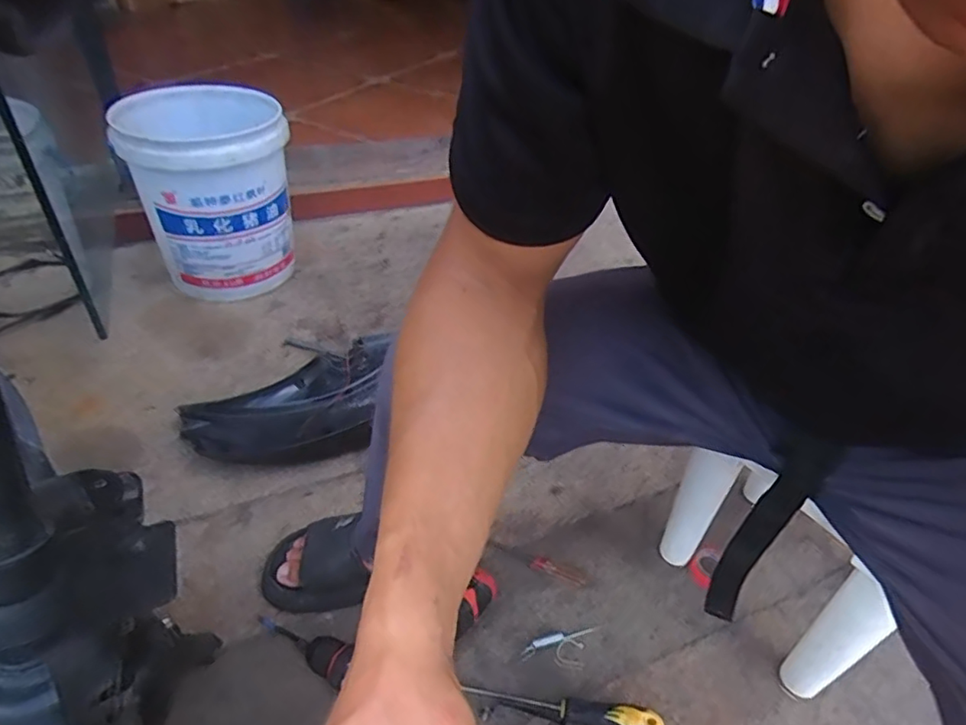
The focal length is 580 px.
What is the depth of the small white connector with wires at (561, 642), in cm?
70.5
